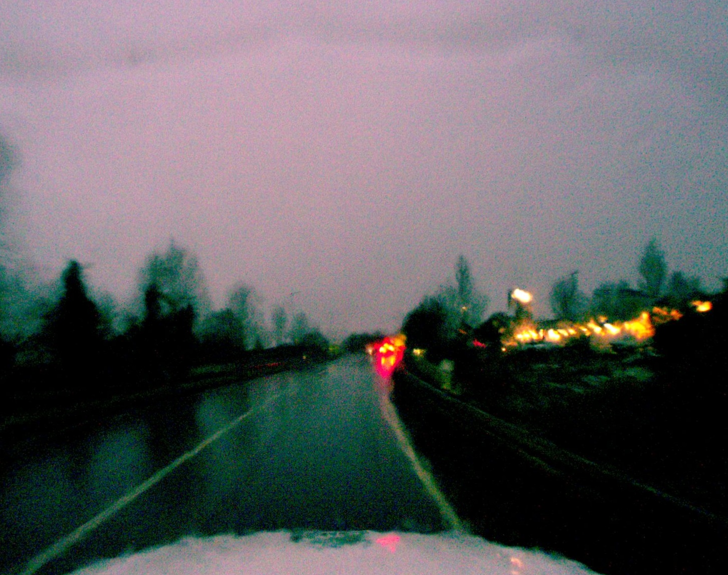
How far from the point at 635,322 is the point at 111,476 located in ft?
142

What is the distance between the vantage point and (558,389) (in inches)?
761

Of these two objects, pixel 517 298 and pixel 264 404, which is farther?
pixel 517 298

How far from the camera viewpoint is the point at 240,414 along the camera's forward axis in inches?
409

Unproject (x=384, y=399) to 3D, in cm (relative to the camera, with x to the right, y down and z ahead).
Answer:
(55, 328, 1409)

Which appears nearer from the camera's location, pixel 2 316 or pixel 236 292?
pixel 2 316

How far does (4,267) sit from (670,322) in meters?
38.2

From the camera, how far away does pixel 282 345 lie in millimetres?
55682

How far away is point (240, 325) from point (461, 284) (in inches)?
871

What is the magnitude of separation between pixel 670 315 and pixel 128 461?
37674mm

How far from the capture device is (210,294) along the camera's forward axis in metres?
27.1

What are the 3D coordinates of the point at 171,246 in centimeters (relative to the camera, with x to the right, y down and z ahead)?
(-1087, -220, 2678)

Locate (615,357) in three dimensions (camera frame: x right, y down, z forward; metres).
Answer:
(19.82, 5.70, 40.34)

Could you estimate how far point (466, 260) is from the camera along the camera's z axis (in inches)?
1002

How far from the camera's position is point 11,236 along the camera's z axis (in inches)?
470

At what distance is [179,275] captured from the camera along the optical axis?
85.7ft

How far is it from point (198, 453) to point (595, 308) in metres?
47.7

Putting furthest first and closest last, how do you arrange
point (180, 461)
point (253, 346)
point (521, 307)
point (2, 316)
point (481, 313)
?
point (521, 307), point (253, 346), point (481, 313), point (2, 316), point (180, 461)

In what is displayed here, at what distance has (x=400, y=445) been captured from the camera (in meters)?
7.64

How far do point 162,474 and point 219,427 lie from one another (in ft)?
11.7

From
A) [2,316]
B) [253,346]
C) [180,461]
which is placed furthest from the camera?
[253,346]

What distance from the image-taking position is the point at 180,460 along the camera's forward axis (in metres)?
6.33
